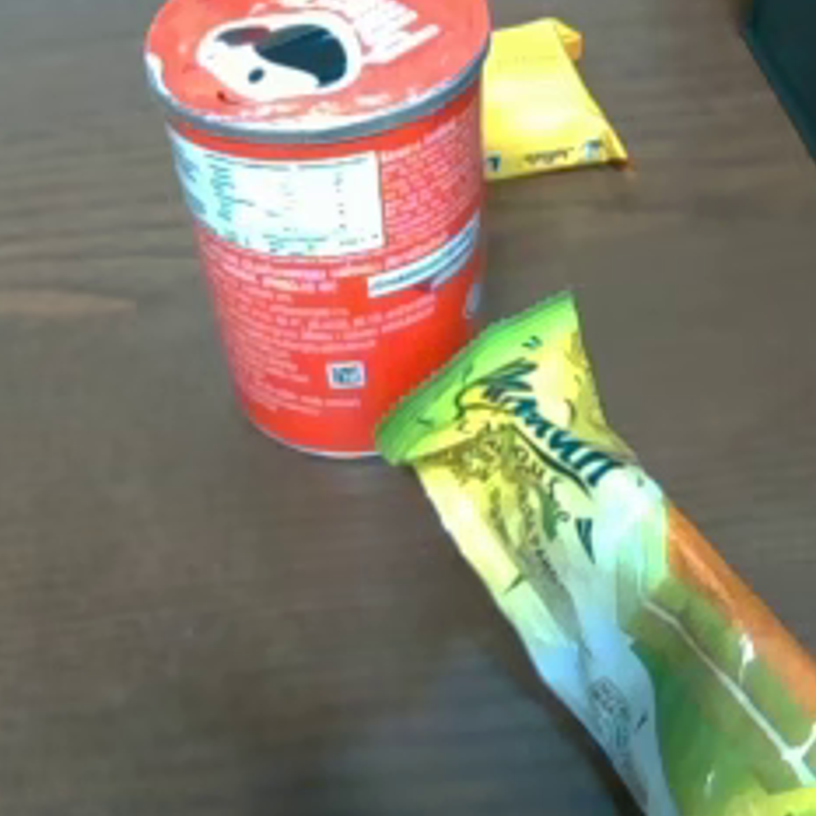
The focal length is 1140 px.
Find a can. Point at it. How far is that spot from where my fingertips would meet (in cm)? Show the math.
Where the fingertips would meet: at (301, 701), depth ≈ 9.5 cm
Can: at (316, 40), depth ≈ 22.3 cm
Forward = object depth - fingertip depth = 22.3 - 9.5 = 12.8 cm
Right of the fingertips ≈ 0.2 cm
Down from the fingertips ≈ -8.4 cm
Straight-line distance = sqrt(forward^2 + right^2 + down^2) = sqrt(12.8^2 + 0.2^2 + (-8.4)^2) = 15.3 cm
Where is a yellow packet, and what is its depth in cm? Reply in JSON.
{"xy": [551, 134], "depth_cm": 33.5}
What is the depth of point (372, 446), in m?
0.274
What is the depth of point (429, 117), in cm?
21.3
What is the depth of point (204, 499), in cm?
27.5
